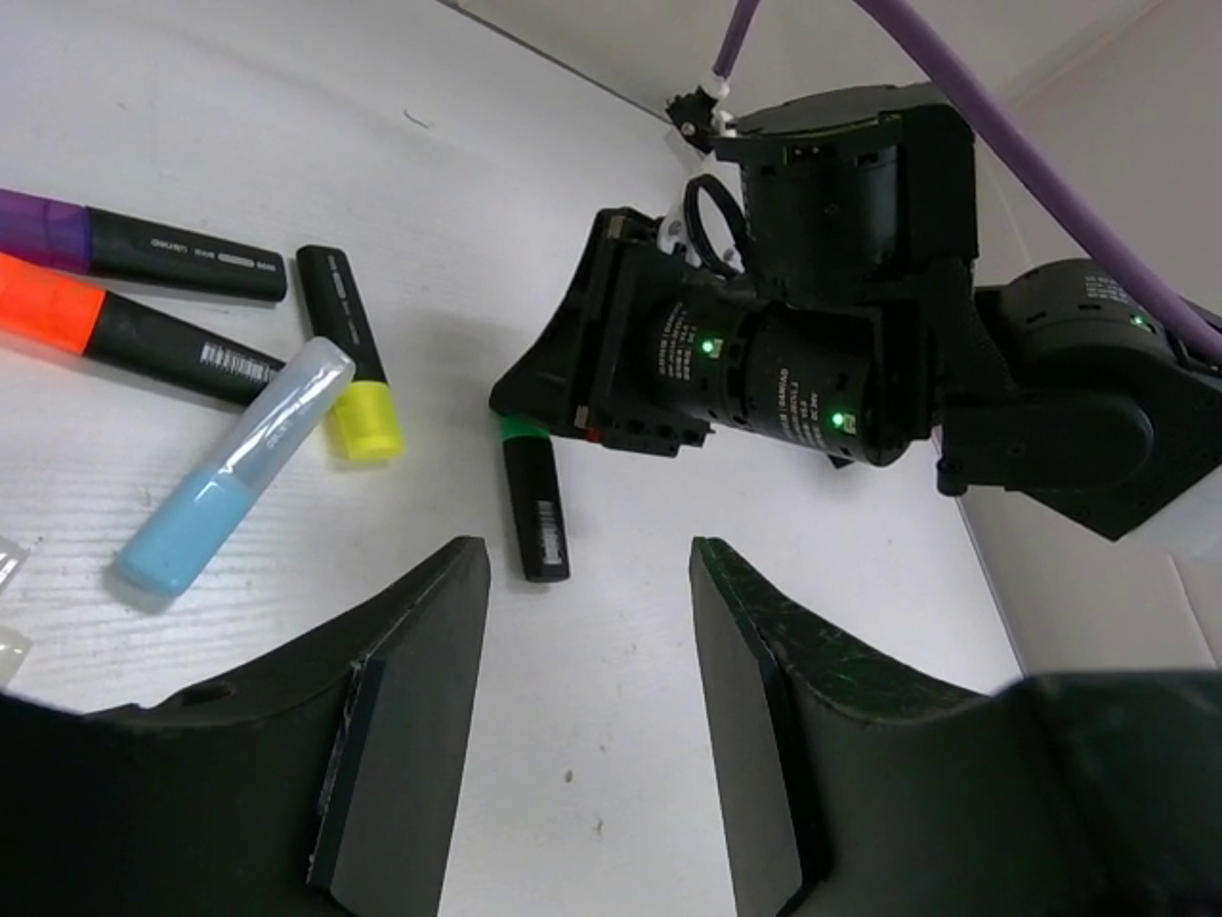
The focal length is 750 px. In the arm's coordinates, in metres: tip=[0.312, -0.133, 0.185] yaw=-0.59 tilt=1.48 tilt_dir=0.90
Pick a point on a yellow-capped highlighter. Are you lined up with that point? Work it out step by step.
Yellow-capped highlighter: pixel (367, 421)
Where the gripper would land if it went straight down: (277, 718)
Error right in the picture ≈ 0.003 m
Error up in the picture ≈ 0.121 m
Picture right, in the arm's axes = (cos(yaw), sin(yaw)) = (cos(-0.59), sin(-0.59)) = (0.831, -0.556)
Picture up, in the arm's axes = (-sin(yaw), cos(yaw)) = (0.556, 0.831)
Move = error right × picture right + error up × picture up = 0.003 × (0.831, -0.556) + 0.121 × (0.556, 0.831) = (0.070, 0.099) m
New position = tip + move = (0.312, -0.133) + (0.070, 0.099) = (0.382, -0.034) m
Distance to move = √(0.070² + 0.099²) = 0.121 m
Lined up (within 0.02 m)? 0.121 ≥ 0.02, so no
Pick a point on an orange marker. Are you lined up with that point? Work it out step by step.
Orange marker: pixel (134, 331)
Where the gripper would land if it went straight down: (277, 718)
Error right in the picture ≈ -0.087 m
Error up in the picture ≈ 0.119 m
Picture right, in the arm's axes = (cos(yaw), sin(yaw)) = (cos(-0.59), sin(-0.59)) = (0.831, -0.556)
Picture up, in the arm's axes = (-sin(yaw), cos(yaw)) = (0.556, 0.831)
Move = error right × picture right + error up × picture up = -0.087 × (0.831, -0.556) + 0.119 × (0.556, 0.831) = (-0.006, 0.147) m
New position = tip + move = (0.312, -0.133) + (-0.006, 0.147) = (0.306, 0.014) m
Distance to move = √((-0.006)² + 0.147²) = 0.147 m
Lined up (within 0.02 m)? 0.147 ≥ 0.02, so no
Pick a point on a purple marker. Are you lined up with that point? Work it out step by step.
Purple marker: pixel (134, 237)
Where the gripper would land if it went straight down: (277, 718)
Error right in the picture ≈ -0.098 m
Error up in the picture ≈ 0.158 m
Picture right, in the arm's axes = (cos(yaw), sin(yaw)) = (cos(-0.59), sin(-0.59)) = (0.831, -0.556)
Picture up, in the arm's axes = (-sin(yaw), cos(yaw)) = (0.556, 0.831)
Move = error right × picture right + error up × picture up = -0.098 × (0.831, -0.556) + 0.158 × (0.556, 0.831) = (0.006, 0.186) m
New position = tip + move = (0.312, -0.133) + (0.006, 0.186) = (0.318, 0.053) m
Distance to move = √(0.006² + 0.186²) = 0.186 m
Lined up (within 0.02 m)? 0.186 ≥ 0.02, so no
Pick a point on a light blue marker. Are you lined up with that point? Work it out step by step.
Light blue marker: pixel (231, 469)
Where the gripper would land if it went straight down: (277, 718)
Error right in the picture ≈ -0.043 m
Error up in the picture ≈ 0.076 m
Picture right, in the arm's axes = (cos(yaw), sin(yaw)) = (cos(-0.59), sin(-0.59)) = (0.831, -0.556)
Picture up, in the arm's axes = (-sin(yaw), cos(yaw)) = (0.556, 0.831)
Move = error right × picture right + error up × picture up = -0.043 × (0.831, -0.556) + 0.076 × (0.556, 0.831) = (0.007, 0.087) m
New position = tip + move = (0.312, -0.133) + (0.007, 0.087) = (0.319, -0.046) m
Distance to move = √(0.007² + 0.087²) = 0.087 m
Lined up (within 0.02 m)? 0.087 ≥ 0.02, so no
